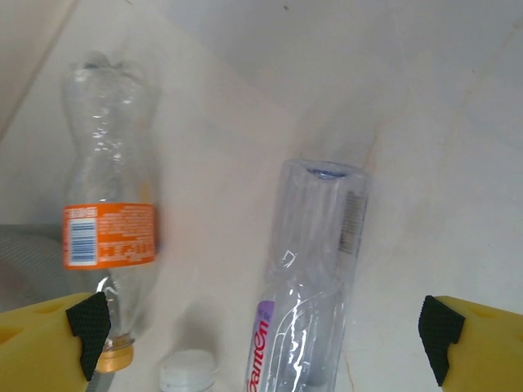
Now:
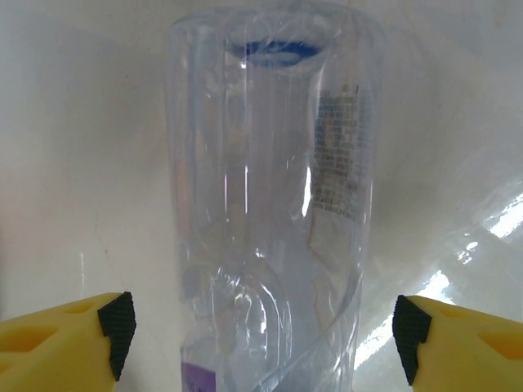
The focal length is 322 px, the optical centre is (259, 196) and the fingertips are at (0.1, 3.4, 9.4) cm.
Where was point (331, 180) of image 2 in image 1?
[348, 236]
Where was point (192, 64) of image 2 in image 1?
[289, 176]
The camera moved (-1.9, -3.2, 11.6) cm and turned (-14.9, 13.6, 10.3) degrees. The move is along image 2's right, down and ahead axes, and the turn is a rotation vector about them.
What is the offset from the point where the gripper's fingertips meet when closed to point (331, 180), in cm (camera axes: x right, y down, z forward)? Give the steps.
Same point in image 1: (348, 236)
Lens distortion: small
With the camera's turn undone = (348, 236) rotated by (14.9, -13.6, -10.3) degrees = (268, 143)
Parallax in x = 268 - 331 = -63 px
Pixels from centre = 268 - 259 = 9 px
Depth = (focal length × move right - pixels from centre × move ahead) / parallax = (322 × (-1.9) - 9 × 11.6) / (-63) = (-611.8 - 104.4) / (-63) = -716.2 / (-63) = 11.4 cm
Right of the camera = (x - centre x) × depth / focal length = (331 - 259) × 11.4 / 322 = 2.5 cm
Down from the camera = (y - centre y) × depth / focal length = (180 - 196) × 11.4 / 322 = -0.6 cm
Offset = (right, down, depth) - fingertips = (2.5, -0.6, 11.4) - (0.1, 3.4, 9.4) = (2.4, -4.0, 2.0) cm
Between the fingers? no
